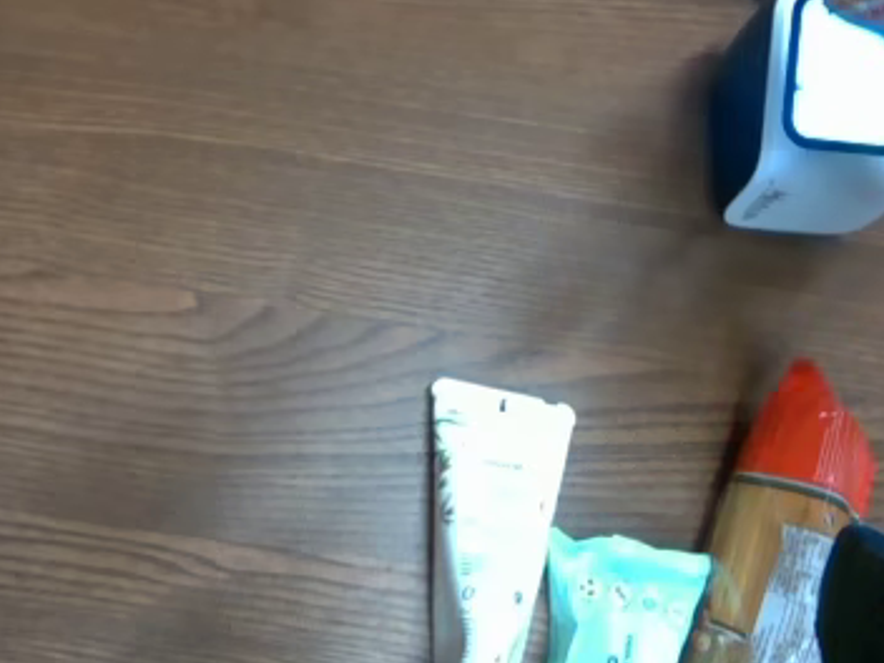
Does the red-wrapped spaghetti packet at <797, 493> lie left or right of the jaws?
right
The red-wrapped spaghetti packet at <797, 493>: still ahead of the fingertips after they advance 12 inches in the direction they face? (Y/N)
N
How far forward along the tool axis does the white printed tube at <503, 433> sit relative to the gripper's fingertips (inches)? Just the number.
10.7
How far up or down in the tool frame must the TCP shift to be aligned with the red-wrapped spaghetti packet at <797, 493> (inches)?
down: 7.5
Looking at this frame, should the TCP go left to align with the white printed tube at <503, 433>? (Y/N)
N
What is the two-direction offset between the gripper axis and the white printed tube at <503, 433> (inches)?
right: 2.5, down: 7.1
